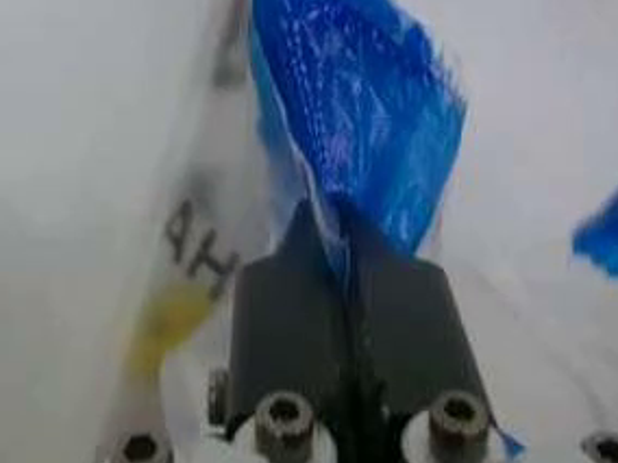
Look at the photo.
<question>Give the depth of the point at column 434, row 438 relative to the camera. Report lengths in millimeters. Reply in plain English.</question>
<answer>The distance from the camera to the point at column 434, row 438 is 89mm.</answer>
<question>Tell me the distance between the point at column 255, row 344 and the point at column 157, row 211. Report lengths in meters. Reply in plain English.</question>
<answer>The Euclidean distance from the point at column 255, row 344 to the point at column 157, row 211 measures 0.37m.</answer>
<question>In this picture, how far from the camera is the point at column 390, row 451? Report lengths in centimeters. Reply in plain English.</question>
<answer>The camera sees the point at column 390, row 451 at a depth of 10cm.</answer>
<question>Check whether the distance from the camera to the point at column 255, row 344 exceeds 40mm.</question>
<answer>Yes</answer>
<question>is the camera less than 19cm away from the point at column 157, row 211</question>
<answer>No</answer>
